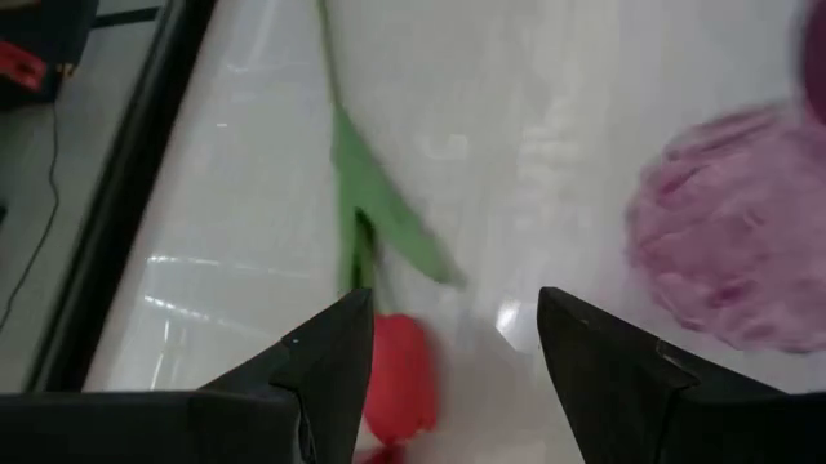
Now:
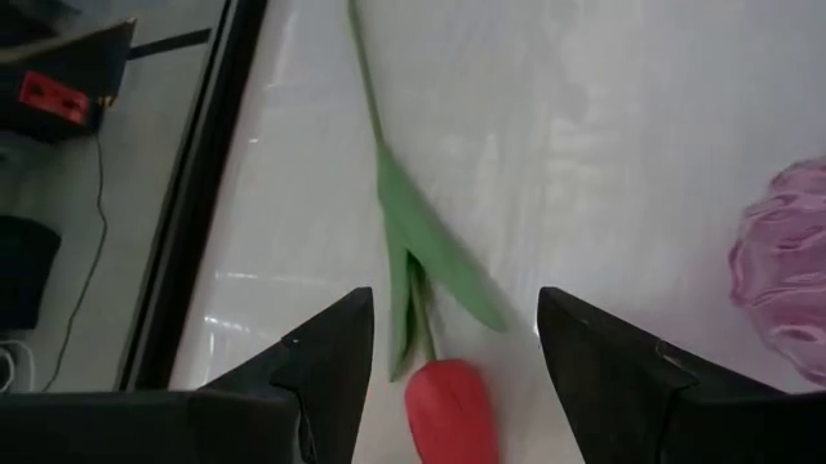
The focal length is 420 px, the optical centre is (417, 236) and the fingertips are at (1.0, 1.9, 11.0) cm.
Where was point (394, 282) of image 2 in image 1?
[342, 243]
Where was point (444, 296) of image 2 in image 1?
[392, 254]
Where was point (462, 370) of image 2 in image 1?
[407, 324]
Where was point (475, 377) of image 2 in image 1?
[419, 330]
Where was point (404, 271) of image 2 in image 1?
[353, 230]
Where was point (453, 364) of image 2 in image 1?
[398, 318]
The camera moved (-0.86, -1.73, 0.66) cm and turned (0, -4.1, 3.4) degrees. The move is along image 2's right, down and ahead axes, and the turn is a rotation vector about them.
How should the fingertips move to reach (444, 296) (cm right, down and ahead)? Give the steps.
Match in image 1: (392, 254)
Lens distortion: small
Without the rotation = (392, 254) rotated by (0, 4.1, -3.4) degrees = (423, 255)
Shift in y = 255 − 296 = -41 px
Pixels from centre = 255 − 236 = 19 px
Depth = (focal length × move down − pixels from centre × move ahead) ÷ shift = (420 × (-1.73) − 19 × 0.66) ÷ (-41) = (-726.6 − 12.54) ÷ (-41) = -739.14 ÷ (-41) = 18.0 cm
Right of the camera = (x − centre x) × depth ÷ focal length = (444 − 417) × 18.0 ÷ 420 = 1.2 cm
Down from the camera = (y − centre y) × depth ÷ focal length = (296 − 236) × 18.0 ÷ 420 = 2.6 cm
From the fingertips = (right, down, depth) − fingertips = (1.2, 2.6, 18.0) − (1.0, 1.9, 11.0) = (0.2, 0.7, 7.0) cm
Between the fingers? no
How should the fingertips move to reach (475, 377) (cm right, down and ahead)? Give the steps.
Match in image 1: (419, 330)
Lens distortion: small
Without the rotation = (419, 330) rotated by (0, 4.1, -3.4) degrees = (455, 329)
Shift in y = 329 − 377 = -48 px
Pixels from centre = 329 − 236 = 93 px
Depth = (focal length × move down − pixels from centre × move ahead) ÷ shift = (420 × (-1.73) − 93 × 0.66) ÷ (-48) = (-726.6 − 61.38) ÷ (-48) = -787.98 ÷ (-48) = 16.4 cm
Right of the camera = (x − centre x) × depth ÷ focal length = (475 − 417) × 16.4 ÷ 420 = 2.3 cm
Down from the camera = (y − centre y) × depth ÷ focal length = (377 − 236) × 16.4 ÷ 420 = 5.5 cm
From the fingertips = (right, down, depth) − fingertips = (2.3, 5.5, 16.4) − (1.0, 1.9, 11.0) = (1.3, 3.6, 5.4) cm
Between the fingers? no
